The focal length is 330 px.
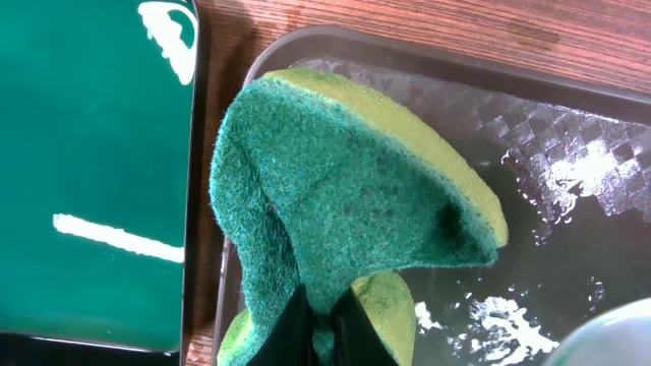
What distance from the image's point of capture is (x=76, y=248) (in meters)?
0.230

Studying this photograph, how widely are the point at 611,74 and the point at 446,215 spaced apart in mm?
211

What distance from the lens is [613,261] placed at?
237 mm

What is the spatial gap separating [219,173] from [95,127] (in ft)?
0.575

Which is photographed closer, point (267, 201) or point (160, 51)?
point (267, 201)

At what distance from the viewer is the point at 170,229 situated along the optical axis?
0.740 feet

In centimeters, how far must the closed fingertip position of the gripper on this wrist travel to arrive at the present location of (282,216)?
3.1

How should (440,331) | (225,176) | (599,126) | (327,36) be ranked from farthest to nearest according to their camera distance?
(440,331) → (599,126) → (327,36) → (225,176)

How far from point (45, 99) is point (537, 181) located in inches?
12.45

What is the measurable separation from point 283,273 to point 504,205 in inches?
7.42

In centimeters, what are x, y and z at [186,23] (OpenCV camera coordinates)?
(-8.0, -9.1, 18.6)

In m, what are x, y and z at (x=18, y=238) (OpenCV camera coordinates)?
(-0.214, 0.038, 0.227)

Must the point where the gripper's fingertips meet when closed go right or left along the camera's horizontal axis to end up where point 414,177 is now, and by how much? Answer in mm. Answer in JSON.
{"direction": "right", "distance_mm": 20}

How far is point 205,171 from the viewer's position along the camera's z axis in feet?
0.699

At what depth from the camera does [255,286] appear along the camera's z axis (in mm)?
90

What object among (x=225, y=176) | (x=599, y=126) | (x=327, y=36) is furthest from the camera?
(x=599, y=126)

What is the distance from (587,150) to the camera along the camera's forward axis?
212mm

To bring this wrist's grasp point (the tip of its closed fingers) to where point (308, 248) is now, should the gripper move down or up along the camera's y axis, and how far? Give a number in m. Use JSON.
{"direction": "up", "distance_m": 0.018}

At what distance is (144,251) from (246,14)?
0.172 metres

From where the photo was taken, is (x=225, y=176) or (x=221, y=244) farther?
(x=221, y=244)

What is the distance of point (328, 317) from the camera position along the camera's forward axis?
83 mm

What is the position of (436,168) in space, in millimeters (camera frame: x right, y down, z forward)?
(23, -3, 70)

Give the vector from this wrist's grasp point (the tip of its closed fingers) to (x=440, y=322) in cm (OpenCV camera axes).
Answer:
(8.8, 7.3, 15.6)

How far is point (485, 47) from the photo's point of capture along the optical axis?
196mm

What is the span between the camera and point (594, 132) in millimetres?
208

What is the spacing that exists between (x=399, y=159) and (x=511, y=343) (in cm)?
26.4
